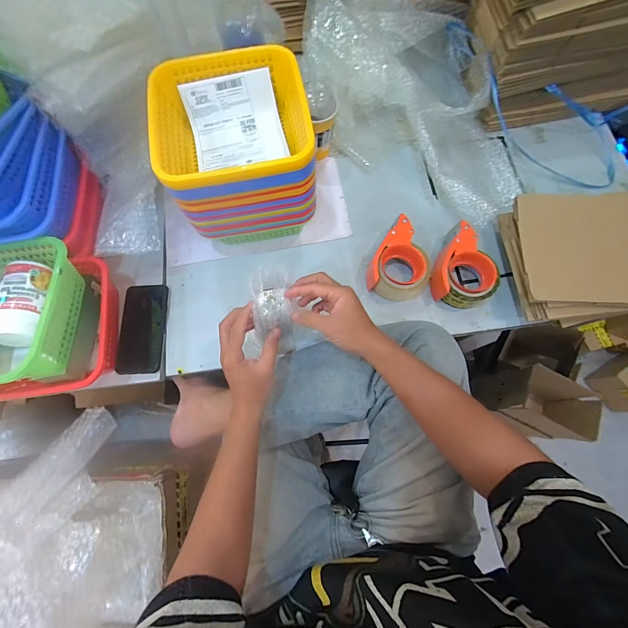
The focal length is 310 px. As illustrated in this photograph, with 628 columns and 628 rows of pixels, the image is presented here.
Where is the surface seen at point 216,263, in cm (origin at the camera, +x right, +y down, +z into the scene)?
(-19.5, -10.1, 61.5)

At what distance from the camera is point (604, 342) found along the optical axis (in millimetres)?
1246

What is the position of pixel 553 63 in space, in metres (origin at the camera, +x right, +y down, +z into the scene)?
(0.449, -0.470, 0.577)

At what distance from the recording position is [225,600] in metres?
0.333

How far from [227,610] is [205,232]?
20.30 inches

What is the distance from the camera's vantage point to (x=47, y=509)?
0.466m

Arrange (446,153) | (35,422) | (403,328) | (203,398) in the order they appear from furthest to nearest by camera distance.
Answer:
(35,422) > (446,153) > (203,398) > (403,328)

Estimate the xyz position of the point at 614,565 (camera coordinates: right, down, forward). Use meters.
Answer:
(0.239, 0.200, 0.244)

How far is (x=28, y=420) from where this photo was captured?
3.184 ft

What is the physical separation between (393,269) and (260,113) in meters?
0.365

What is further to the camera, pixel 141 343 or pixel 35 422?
pixel 35 422

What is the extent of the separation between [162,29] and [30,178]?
0.980 ft

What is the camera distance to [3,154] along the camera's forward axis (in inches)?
16.80

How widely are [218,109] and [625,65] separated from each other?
30.39 inches

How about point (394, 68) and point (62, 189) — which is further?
point (394, 68)

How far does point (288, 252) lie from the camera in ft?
2.015

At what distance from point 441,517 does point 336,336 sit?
0.291 m

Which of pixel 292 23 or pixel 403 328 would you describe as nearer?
pixel 403 328

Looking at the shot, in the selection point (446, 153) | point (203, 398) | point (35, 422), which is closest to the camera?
point (203, 398)

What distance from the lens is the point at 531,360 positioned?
97.9 cm

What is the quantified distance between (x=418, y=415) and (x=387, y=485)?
5.84 inches

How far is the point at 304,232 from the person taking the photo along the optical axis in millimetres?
626

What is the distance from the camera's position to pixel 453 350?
1.475 feet
